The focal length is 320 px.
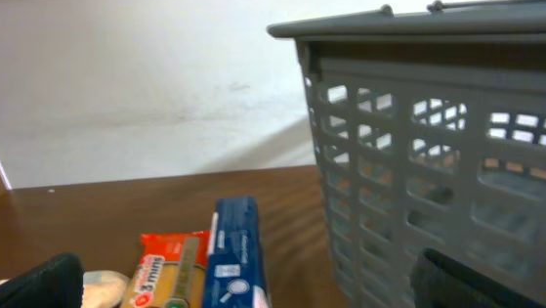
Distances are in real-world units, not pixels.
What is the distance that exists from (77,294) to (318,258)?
0.35 m

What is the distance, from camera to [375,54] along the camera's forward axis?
0.17 metres

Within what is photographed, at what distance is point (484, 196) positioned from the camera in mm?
150

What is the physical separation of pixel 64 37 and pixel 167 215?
1.204 ft

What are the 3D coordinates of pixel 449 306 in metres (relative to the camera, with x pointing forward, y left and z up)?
(0.079, -0.044, -0.038)

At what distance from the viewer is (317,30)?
0.585 feet

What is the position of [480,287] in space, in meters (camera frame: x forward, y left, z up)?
(0.073, -0.047, -0.030)

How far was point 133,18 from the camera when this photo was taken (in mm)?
538

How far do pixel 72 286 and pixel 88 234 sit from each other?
476mm

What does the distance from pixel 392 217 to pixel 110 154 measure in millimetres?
595

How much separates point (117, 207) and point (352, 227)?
1.507 feet

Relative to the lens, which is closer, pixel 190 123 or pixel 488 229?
pixel 488 229

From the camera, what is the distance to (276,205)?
1.723 ft

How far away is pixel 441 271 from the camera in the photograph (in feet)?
0.27

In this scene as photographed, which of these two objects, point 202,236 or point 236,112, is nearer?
point 202,236

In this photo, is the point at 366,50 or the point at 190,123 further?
the point at 190,123

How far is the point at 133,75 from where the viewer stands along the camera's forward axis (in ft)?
1.89

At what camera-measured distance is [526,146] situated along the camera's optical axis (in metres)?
0.13

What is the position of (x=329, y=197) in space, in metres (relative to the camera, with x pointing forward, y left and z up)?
(0.257, -0.045, -0.034)

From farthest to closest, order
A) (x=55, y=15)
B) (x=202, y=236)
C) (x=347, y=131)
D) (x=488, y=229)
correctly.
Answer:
1. (x=55, y=15)
2. (x=202, y=236)
3. (x=347, y=131)
4. (x=488, y=229)

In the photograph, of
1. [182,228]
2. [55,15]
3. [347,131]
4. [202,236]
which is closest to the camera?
[347,131]

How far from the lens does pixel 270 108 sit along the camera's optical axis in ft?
2.00

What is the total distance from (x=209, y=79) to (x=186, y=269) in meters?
0.35
